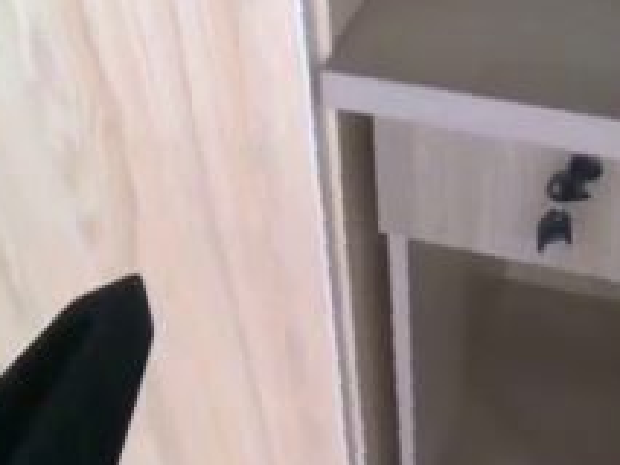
| straight-line distance the surface at x=216, y=190 to the surface at x=318, y=111 | 0.112 m. |
| straight-line distance the surface at x=181, y=286 to the surface at x=516, y=460 | 0.430 m. |
| straight-line distance the surface at x=27, y=146 to the surface at x=225, y=315 | 0.194 m. |
| distant one of the surface at x=318, y=111, the surface at x=394, y=454 | The surface at x=394, y=454. |
| estimated depth of the surface at x=216, y=190 | 0.706 m. |
